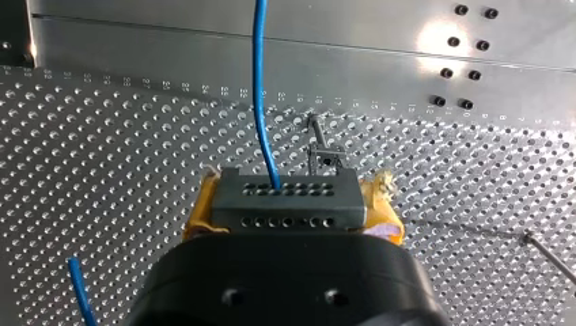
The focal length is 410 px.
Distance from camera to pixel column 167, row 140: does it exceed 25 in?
No.
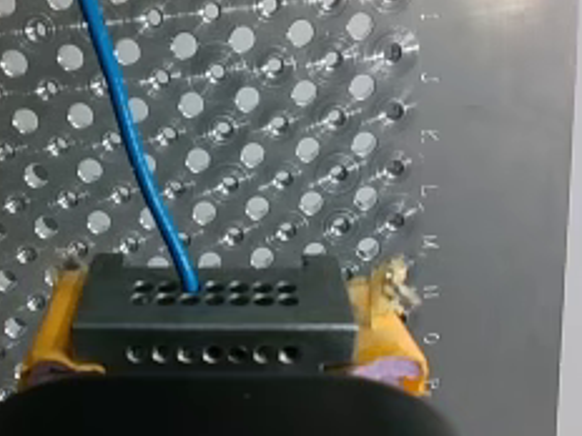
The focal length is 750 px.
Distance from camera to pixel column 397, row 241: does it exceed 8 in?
Yes.
